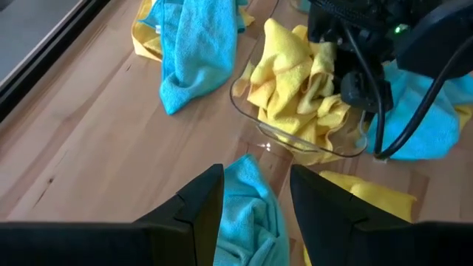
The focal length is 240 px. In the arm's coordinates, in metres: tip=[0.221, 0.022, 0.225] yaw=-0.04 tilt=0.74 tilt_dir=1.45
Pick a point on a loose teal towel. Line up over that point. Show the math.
Loose teal towel: pixel (247, 215)
Spot straight below the gripper: (234, 211)
Gap right in the image ≈ 0.015 m
Gap up in the image ≈ -0.005 m
Image right, in the arm's axes = (cos(yaw), sin(yaw)) = (cos(-0.04), sin(-0.04)) = (0.999, -0.040)
Image up, in the arm's axes = (-sin(yaw), cos(yaw)) = (0.040, 0.999)
Move = gap right × image right + gap up × image up = 0.015 × (0.999, -0.040) + (-0.005) × (0.040, 0.999) = (0.015, -0.006) m
Target = tip + move = (0.221, 0.022) + (0.015, -0.006) = (0.236, 0.016) m
Distance to move = √(0.015² + (-0.006)²) = 0.016 m
Already lined up (within 0.02 m)? 0.016 < 0.02, so yes
